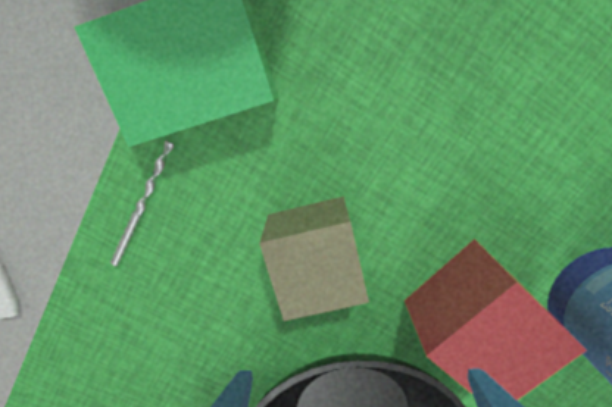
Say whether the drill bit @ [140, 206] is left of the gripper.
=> Yes.
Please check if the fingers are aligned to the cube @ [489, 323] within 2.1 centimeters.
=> No.
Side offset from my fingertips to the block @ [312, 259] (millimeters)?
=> 16 millimeters left.
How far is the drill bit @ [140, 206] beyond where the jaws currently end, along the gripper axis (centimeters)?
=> ~6 centimeters.
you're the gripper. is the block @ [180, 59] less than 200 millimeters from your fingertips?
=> Yes.
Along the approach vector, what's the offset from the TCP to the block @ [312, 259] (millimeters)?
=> ~34 millimeters.
